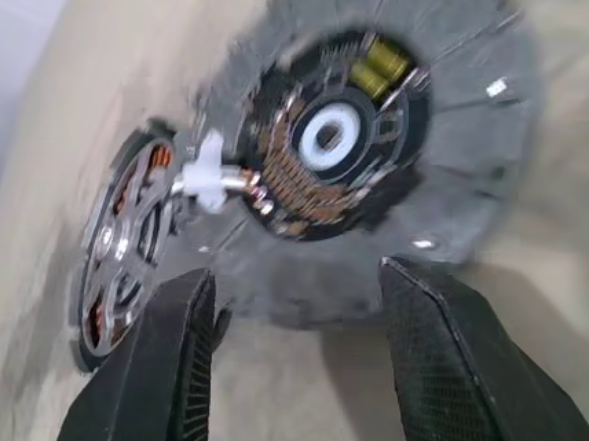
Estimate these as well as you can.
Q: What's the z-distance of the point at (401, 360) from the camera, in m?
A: I'd say 0.087 m.
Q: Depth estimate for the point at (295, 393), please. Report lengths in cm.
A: Its depth is about 13.3 cm.
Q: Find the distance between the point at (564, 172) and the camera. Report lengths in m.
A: Around 0.097 m.
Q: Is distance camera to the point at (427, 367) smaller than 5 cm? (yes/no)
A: no
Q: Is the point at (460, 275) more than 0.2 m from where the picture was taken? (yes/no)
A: no
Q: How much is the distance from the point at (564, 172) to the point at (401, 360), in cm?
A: They're about 4.4 cm apart.
